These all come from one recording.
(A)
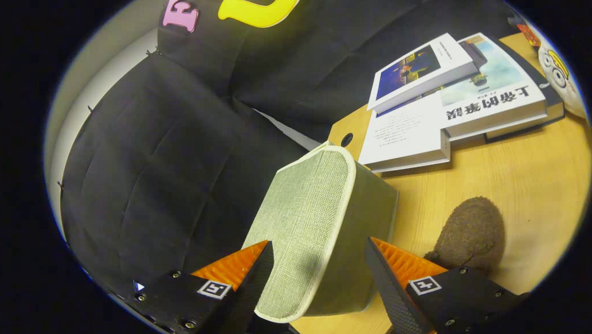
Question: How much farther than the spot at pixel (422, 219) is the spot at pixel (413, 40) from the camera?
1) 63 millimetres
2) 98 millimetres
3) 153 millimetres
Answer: 2

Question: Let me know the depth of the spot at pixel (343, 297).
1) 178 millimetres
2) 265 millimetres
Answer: 1

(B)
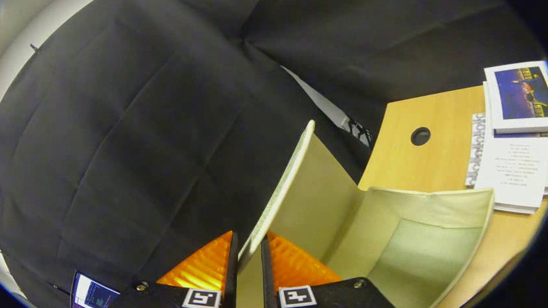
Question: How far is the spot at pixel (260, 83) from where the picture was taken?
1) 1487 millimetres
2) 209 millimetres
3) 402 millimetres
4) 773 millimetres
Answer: 4

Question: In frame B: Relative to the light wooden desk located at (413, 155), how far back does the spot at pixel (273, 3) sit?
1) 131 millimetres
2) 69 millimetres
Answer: 2

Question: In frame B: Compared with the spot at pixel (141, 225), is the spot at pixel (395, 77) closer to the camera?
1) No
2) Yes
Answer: 2

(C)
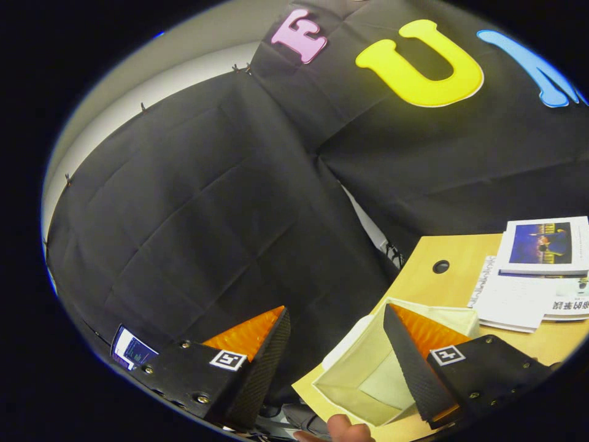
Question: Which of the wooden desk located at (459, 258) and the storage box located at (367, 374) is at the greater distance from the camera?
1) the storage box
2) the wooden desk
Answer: 2

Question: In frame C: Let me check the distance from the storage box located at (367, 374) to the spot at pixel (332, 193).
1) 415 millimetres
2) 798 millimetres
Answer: 2

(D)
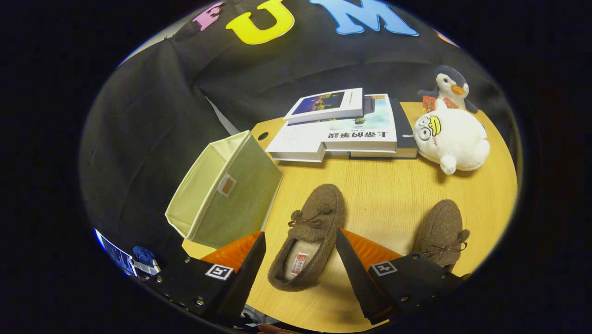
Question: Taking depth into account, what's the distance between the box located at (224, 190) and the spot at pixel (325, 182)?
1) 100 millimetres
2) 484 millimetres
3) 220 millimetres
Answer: 3

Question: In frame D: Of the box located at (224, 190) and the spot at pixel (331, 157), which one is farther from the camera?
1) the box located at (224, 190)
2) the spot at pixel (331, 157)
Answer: 2

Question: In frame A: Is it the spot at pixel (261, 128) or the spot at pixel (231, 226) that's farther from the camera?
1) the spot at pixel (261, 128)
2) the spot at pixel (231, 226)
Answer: 1

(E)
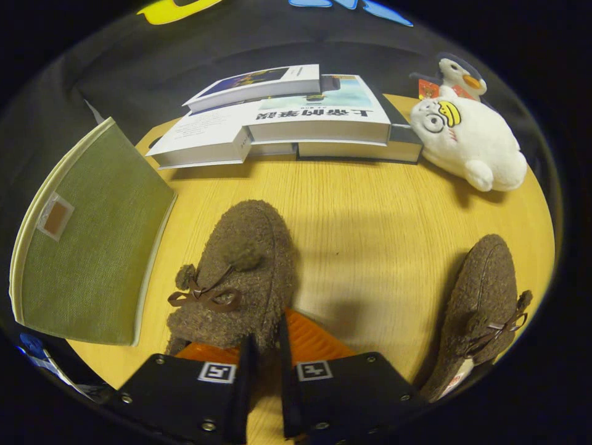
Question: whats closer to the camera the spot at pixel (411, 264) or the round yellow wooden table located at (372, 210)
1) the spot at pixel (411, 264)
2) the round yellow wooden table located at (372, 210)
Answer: 1

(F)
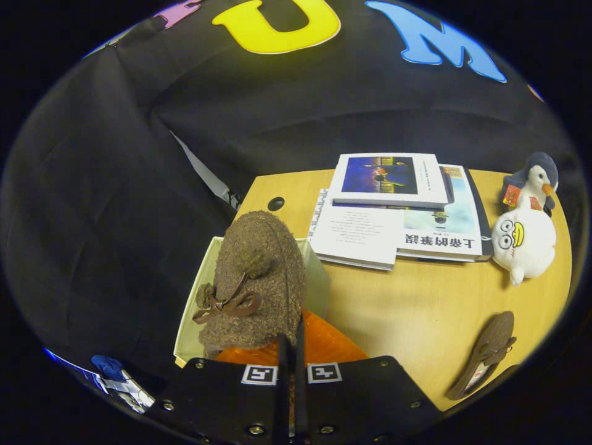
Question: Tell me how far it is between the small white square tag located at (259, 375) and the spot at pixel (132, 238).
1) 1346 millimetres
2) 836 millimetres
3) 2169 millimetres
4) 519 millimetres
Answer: 2

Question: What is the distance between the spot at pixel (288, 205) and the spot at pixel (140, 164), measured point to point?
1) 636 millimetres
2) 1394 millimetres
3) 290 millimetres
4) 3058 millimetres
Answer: 1

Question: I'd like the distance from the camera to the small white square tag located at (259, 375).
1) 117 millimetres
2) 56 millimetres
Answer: 2

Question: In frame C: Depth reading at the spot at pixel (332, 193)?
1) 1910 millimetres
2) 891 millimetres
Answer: 2

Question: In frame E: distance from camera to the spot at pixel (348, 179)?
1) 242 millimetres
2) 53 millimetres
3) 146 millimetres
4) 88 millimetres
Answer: 1

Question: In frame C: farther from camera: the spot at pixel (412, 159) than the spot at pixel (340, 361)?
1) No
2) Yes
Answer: 2

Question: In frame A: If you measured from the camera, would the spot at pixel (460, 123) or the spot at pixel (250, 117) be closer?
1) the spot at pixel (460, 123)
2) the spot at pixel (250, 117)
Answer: 1

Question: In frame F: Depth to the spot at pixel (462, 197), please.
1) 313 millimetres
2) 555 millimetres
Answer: 1

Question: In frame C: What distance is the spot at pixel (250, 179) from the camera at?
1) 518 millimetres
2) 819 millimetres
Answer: 2

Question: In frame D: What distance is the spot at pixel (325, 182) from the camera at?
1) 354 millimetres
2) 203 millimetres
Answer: 1

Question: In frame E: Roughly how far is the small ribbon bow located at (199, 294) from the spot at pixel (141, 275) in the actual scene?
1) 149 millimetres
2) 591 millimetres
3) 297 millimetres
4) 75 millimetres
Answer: 1

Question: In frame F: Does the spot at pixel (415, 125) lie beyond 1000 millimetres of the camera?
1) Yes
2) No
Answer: 2

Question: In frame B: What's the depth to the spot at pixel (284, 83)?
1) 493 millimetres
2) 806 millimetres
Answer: 2

